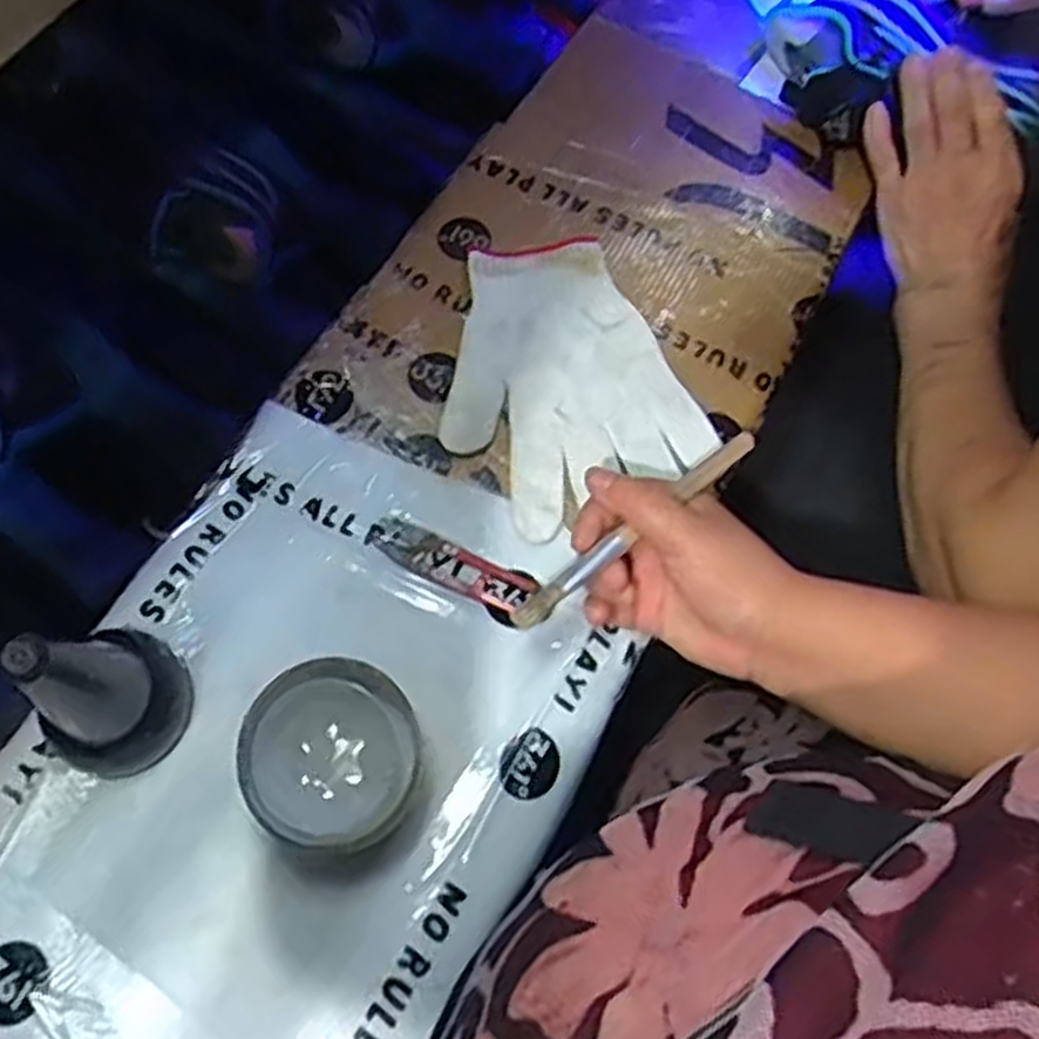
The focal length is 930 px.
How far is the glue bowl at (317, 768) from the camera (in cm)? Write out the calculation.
Edge pixels: (328, 657), (328, 856)
Real size ≈ 9.3 cm
Size in the image = 856 − 657 = 199 px
Distance = focal length × real size / size in the image = 930 × 9.3 / 199 = 43.5 cm
